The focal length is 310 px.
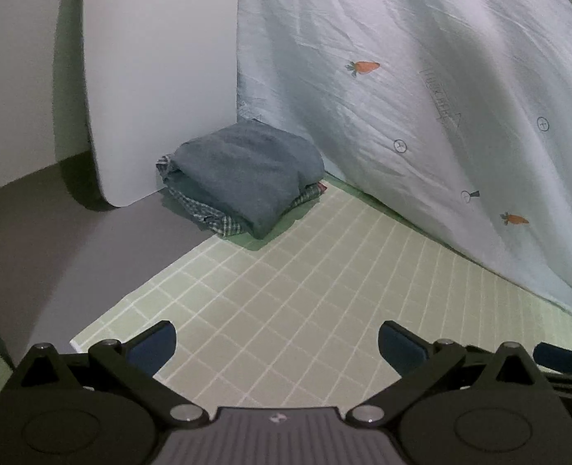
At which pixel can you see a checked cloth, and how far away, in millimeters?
[228, 225], 518 millimeters

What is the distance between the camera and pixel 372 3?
0.502 meters

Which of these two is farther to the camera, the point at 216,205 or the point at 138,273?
the point at 216,205

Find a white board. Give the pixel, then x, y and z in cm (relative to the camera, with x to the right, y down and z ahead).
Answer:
(162,75), at (-23.4, -30.9, 50.9)

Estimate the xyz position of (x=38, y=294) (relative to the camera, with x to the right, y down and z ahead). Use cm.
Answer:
(-39.3, 9.2, 36.7)

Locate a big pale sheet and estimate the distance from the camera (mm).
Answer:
(421,87), 546 mm

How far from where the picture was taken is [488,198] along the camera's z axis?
0.560 meters

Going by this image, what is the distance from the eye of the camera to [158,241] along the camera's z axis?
51.9cm

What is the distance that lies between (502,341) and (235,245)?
552 mm

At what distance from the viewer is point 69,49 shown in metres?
0.353

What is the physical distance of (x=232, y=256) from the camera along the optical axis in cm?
52.3

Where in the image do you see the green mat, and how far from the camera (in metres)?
(277,301), 0.461 metres

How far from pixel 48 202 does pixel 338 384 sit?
0.621 m

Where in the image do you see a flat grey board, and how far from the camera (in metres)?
(71, 248), 0.460 metres

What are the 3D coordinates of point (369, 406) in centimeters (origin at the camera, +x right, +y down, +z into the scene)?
(1.9, 3.9, 6.0)

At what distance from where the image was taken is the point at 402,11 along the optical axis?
48.8 cm

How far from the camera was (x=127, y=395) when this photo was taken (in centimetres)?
6.5

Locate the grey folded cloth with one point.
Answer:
(244, 174)

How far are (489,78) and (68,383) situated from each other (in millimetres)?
689

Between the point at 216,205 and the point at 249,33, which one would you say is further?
the point at 249,33

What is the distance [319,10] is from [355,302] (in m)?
0.599

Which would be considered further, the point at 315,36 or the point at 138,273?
the point at 315,36

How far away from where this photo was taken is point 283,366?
37.5cm
